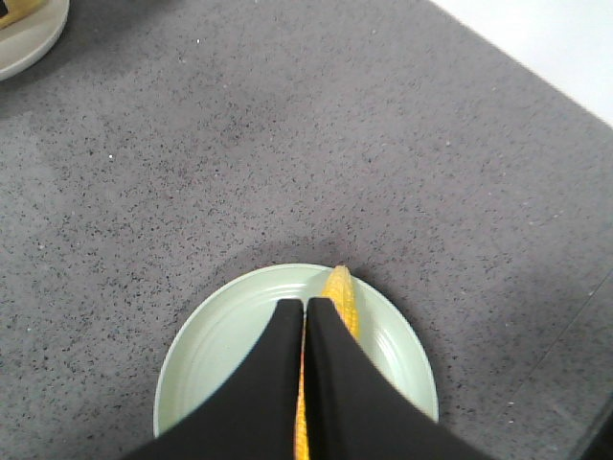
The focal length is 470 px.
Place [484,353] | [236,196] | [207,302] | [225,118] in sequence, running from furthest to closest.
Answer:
[225,118] → [236,196] → [484,353] → [207,302]

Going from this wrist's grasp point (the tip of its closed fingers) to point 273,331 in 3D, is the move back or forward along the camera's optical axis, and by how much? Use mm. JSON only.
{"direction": "back", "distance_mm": 23}

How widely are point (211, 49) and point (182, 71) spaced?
4.2 centimetres

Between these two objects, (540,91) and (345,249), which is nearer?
(345,249)

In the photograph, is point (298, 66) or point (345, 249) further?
point (298, 66)

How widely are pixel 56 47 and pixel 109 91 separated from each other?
0.083 metres

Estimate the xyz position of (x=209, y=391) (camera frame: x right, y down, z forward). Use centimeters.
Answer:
(-7.2, 12.8, 35.2)

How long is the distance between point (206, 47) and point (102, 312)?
29.4 centimetres

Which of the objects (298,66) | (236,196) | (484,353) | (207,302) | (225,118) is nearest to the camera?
(207,302)

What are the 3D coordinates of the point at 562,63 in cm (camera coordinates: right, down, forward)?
(26.0, -15.7, 48.6)

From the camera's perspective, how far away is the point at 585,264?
0.425 m

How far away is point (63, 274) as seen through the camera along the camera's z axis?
0.392 metres

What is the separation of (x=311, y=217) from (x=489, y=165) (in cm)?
18.5

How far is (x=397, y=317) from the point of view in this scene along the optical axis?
0.365 meters

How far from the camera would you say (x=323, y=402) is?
7.5 centimetres

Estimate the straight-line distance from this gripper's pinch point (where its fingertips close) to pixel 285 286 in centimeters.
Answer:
26.2

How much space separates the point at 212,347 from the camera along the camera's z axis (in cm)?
36.2

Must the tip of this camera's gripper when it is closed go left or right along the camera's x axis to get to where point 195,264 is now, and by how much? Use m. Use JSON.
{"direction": "left", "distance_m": 0.095}

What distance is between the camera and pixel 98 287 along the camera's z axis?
0.389 m

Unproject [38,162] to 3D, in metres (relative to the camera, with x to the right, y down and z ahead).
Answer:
(-0.244, -0.051, 0.435)

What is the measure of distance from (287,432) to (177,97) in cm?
45.8

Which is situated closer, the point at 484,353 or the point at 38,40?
the point at 484,353

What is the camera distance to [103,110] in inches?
18.27

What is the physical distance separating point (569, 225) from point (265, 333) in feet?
1.397

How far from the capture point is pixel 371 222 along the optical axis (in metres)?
0.429

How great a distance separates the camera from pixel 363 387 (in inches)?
3.06

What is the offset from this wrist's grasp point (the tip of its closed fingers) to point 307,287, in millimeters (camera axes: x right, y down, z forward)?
(0, 26, 260)
